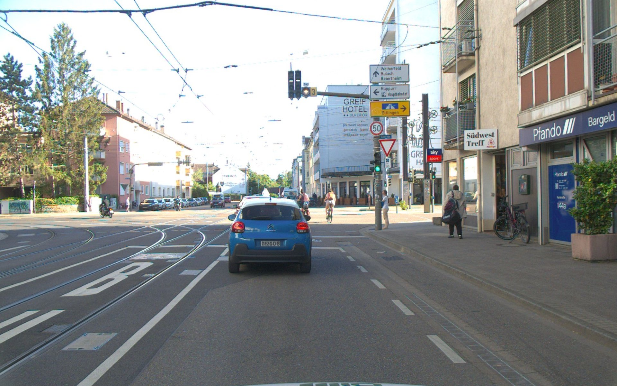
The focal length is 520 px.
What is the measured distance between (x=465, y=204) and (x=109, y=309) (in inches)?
459

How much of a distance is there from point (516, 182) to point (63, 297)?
12432mm

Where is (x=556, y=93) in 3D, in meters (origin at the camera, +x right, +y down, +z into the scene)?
(5.48, -2.07, 11.70)

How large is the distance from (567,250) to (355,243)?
6.95 meters

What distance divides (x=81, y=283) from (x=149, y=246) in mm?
6570

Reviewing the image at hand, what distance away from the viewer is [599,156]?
11172 millimetres

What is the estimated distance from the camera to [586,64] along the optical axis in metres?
10.5

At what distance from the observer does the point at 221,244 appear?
1644 centimetres

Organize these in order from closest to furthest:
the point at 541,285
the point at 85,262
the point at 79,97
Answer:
the point at 541,285 < the point at 85,262 < the point at 79,97

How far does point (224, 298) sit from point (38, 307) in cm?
261

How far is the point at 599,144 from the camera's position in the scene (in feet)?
36.9

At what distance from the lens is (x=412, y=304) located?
765 cm

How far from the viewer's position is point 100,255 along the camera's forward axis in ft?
44.5

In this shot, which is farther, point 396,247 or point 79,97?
point 79,97

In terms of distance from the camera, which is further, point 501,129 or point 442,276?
point 501,129

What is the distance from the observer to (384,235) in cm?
1831

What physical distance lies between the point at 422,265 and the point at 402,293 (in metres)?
3.23

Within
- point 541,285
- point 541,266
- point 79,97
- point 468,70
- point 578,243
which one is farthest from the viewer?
point 79,97

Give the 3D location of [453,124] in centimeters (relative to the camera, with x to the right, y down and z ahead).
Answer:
(506, -223, 1873)

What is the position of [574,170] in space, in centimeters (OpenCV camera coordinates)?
(522, -38, 1037)

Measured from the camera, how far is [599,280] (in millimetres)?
7925

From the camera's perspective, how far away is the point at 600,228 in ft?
33.4

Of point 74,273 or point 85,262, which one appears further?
point 85,262
